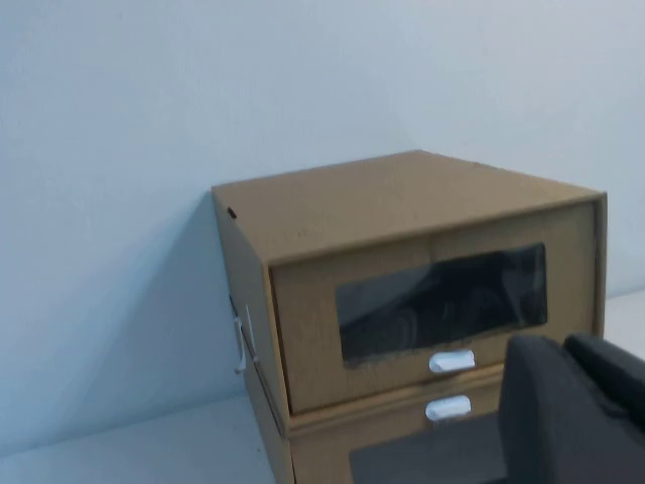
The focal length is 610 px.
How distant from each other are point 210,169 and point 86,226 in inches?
4.83

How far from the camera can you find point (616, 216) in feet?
2.247

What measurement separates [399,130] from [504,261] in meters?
0.221

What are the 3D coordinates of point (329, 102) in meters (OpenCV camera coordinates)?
(0.012, -0.139, 0.574)

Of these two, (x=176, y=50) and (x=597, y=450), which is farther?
(x=176, y=50)

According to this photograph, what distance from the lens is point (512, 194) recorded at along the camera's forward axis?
0.444 m

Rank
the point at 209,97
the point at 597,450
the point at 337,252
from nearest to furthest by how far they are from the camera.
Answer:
the point at 597,450 → the point at 337,252 → the point at 209,97

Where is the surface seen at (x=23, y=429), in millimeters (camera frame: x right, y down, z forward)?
(-284, 174, 599)

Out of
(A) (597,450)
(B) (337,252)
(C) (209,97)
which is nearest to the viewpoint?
(A) (597,450)

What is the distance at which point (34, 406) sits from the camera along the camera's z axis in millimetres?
596

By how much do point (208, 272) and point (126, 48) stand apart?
0.215m

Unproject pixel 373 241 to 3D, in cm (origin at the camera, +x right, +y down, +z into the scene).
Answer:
(3.6, -0.5, 38.7)

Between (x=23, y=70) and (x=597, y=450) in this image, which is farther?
(x=23, y=70)

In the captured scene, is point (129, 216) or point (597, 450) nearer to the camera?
point (597, 450)

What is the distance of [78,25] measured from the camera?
50.5 centimetres

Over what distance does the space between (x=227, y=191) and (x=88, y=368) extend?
22.4 cm

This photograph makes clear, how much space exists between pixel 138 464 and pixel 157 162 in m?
0.272

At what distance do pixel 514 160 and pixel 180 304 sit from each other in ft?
1.217

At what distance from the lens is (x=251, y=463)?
53.6 centimetres

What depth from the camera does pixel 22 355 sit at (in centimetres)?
57.9

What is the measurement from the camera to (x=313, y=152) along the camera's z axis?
58.6 cm

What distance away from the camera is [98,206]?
554 millimetres

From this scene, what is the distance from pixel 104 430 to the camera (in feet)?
2.034
